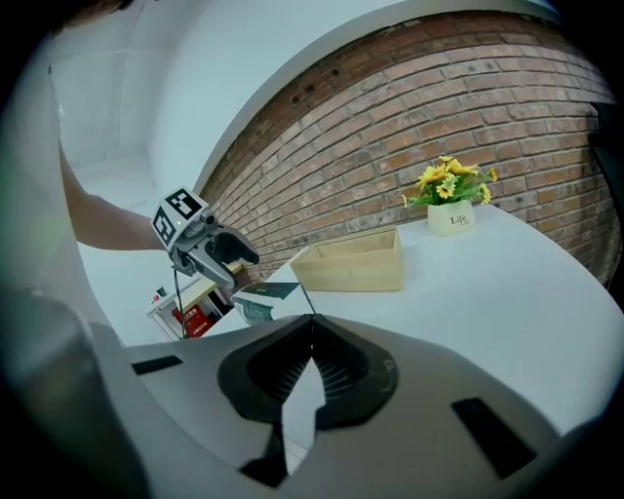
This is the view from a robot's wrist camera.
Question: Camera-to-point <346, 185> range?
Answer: 20.9 inches

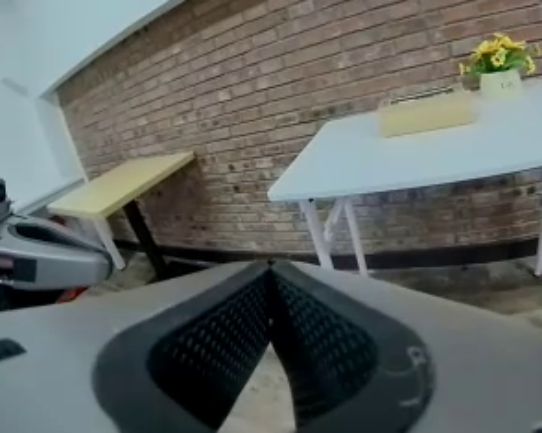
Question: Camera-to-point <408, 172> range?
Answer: 18.7 inches

